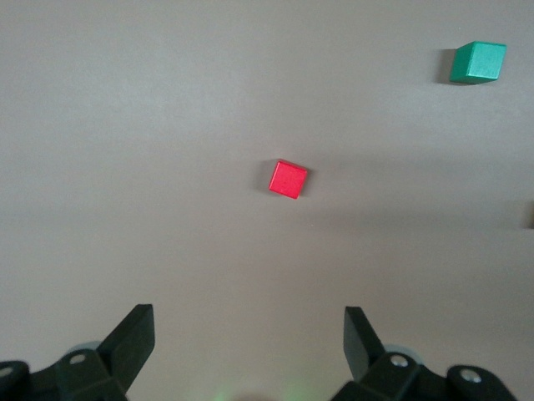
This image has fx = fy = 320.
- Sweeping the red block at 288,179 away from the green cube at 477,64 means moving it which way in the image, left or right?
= left
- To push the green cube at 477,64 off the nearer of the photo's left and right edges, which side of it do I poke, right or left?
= left
